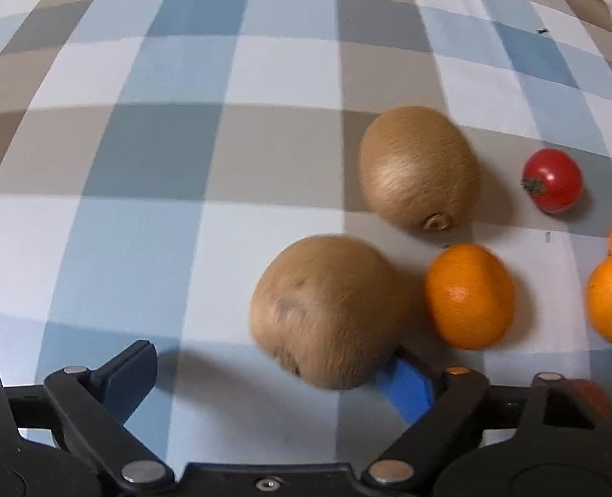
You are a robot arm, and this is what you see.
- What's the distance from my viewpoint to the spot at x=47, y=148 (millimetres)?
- Estimated at 195 millimetres.
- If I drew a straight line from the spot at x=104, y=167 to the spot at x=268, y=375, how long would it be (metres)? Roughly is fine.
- The distance is about 0.13 metres.
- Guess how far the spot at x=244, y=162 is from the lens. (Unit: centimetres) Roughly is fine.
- Close to 20 centimetres.
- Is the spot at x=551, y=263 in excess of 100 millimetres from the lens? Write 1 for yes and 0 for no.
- 1
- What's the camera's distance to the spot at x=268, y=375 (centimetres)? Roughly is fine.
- It's roughly 16 centimetres from the lens.
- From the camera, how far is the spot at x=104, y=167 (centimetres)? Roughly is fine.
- 19 centimetres.
